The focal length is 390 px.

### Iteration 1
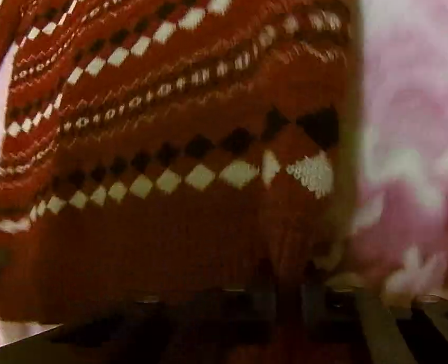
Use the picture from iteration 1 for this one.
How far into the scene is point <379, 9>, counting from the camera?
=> ~5.7 inches

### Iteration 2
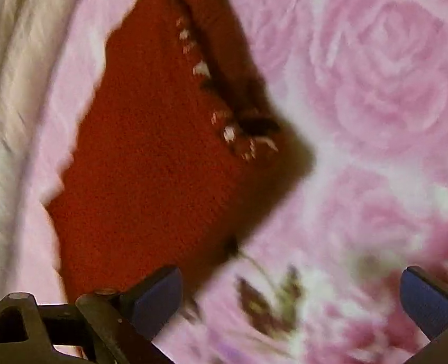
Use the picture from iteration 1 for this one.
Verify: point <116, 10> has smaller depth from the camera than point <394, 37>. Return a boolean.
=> false
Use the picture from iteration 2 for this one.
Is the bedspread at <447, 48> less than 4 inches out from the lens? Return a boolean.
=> false

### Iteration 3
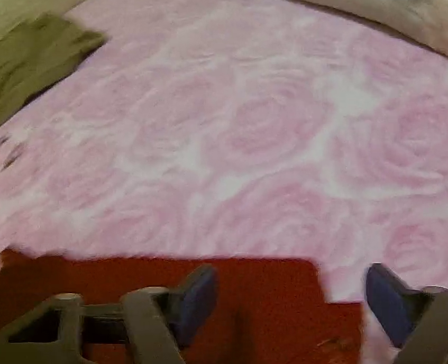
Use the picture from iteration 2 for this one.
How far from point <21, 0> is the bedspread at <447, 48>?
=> ~23.8 inches
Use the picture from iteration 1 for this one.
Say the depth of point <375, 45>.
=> ~5.8 inches
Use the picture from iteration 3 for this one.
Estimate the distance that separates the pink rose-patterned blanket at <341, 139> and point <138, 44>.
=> ~16.0 inches
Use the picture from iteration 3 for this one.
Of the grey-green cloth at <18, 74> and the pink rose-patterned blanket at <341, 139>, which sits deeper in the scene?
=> the grey-green cloth
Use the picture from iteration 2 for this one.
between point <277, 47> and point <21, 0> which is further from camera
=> point <21, 0>
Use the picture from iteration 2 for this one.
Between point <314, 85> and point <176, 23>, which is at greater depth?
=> point <176, 23>
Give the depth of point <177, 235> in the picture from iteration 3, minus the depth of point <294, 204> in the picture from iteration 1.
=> 6.5 inches
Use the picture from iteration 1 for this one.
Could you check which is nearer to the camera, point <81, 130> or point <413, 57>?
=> point <413, 57>
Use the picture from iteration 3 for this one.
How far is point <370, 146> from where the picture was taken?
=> ~12.0 inches
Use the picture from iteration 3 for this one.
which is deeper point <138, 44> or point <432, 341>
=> point <138, 44>
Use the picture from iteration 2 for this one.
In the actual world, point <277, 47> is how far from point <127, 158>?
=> ~7.0 inches
